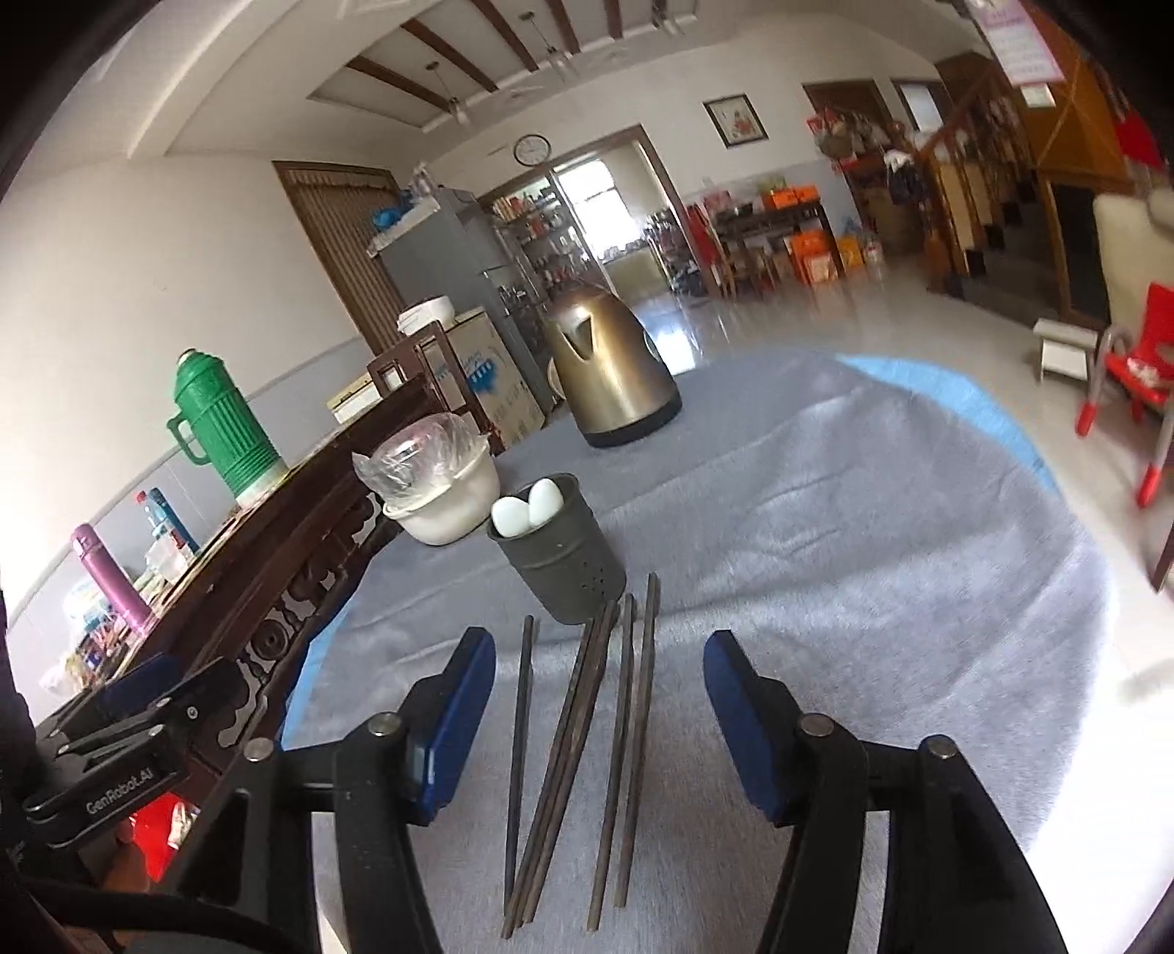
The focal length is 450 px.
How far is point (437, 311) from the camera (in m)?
2.129
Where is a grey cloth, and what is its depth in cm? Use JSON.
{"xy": [886, 564], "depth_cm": 26.1}
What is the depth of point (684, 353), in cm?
291.3
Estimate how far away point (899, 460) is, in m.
0.330
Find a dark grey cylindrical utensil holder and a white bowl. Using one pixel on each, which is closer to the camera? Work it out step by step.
Dark grey cylindrical utensil holder: at (569, 564), depth ~ 33.1 cm
White bowl: at (462, 508), depth ~ 57.5 cm
Comparison: 33.1 < 57.5
Closer: dark grey cylindrical utensil holder
